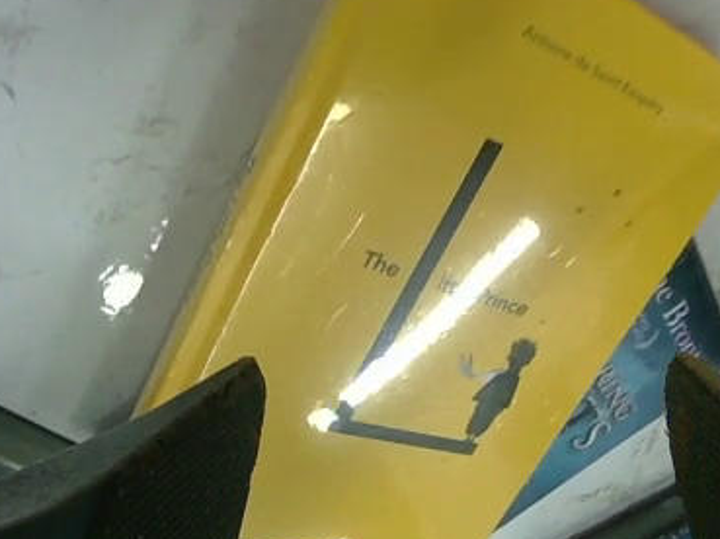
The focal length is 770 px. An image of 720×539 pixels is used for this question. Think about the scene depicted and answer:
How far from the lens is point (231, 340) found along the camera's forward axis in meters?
0.228

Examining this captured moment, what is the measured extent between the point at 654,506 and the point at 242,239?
0.282 m

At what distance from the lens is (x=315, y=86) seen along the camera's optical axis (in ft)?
0.656

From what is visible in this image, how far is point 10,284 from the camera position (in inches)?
9.57

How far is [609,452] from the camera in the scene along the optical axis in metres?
0.360

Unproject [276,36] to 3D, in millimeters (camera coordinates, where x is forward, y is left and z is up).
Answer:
(226, 24, 67)

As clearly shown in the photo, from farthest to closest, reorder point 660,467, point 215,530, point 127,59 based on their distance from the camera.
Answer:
point 660,467 → point 127,59 → point 215,530

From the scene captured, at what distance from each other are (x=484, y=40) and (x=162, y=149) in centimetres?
9.9

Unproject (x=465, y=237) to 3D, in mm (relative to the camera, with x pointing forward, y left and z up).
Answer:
(232, -32, 10)

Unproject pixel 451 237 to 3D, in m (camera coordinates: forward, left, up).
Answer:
(0.230, -0.028, 0.010)

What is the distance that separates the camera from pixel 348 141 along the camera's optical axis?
0.207 m

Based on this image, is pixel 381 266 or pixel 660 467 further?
pixel 660 467

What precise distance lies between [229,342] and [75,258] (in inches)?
2.21

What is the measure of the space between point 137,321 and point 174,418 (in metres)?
0.155

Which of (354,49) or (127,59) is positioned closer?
(354,49)

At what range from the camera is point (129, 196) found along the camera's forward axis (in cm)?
23.9

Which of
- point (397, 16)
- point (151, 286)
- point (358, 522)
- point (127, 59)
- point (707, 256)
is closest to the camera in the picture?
point (397, 16)

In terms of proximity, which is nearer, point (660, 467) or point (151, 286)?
point (151, 286)

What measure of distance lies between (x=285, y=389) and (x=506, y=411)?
8.4 centimetres

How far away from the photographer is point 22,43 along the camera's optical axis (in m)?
0.212

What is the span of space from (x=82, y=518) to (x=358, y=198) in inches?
5.62

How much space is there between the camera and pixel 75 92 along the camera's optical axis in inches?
8.69

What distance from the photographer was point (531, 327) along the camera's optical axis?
0.844 ft
